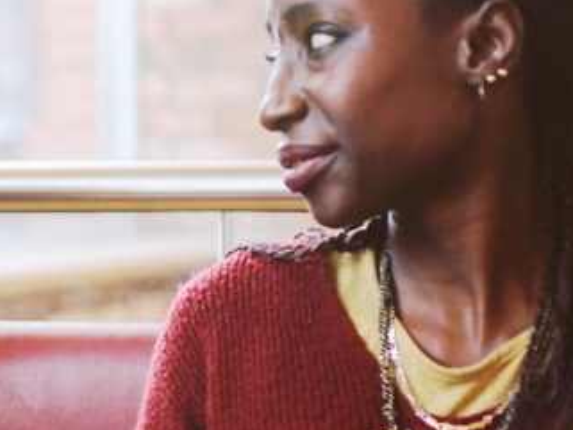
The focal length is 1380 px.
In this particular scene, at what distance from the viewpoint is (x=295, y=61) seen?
98 cm

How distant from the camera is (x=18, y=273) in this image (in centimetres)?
383

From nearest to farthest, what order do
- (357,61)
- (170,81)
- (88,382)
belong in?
(357,61)
(88,382)
(170,81)

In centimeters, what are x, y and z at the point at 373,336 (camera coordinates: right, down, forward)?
(6, 9, 107)

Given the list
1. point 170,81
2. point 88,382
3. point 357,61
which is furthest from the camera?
point 170,81

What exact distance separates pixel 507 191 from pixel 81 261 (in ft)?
10.1

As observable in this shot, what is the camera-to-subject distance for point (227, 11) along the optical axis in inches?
168

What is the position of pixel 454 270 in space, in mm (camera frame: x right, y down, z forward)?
(114, 39, 1051)

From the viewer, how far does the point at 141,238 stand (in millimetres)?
3913

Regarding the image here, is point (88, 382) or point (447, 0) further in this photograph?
point (88, 382)

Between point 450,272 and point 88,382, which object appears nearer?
point 450,272

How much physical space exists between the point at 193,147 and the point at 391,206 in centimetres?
334

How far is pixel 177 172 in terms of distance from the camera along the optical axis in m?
1.46

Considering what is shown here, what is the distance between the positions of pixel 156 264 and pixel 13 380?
2.28 m

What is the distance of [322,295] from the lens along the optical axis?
3.59 ft

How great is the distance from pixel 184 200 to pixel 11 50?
9.84 ft

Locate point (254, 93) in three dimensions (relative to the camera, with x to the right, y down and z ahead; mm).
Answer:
(-104, -369, 4300)

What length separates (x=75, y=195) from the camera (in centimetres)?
149

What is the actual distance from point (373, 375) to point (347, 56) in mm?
241

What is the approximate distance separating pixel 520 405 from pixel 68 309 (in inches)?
117

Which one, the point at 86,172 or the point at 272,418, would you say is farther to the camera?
the point at 86,172

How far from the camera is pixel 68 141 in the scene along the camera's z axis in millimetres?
4355

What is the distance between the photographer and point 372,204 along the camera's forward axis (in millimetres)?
990
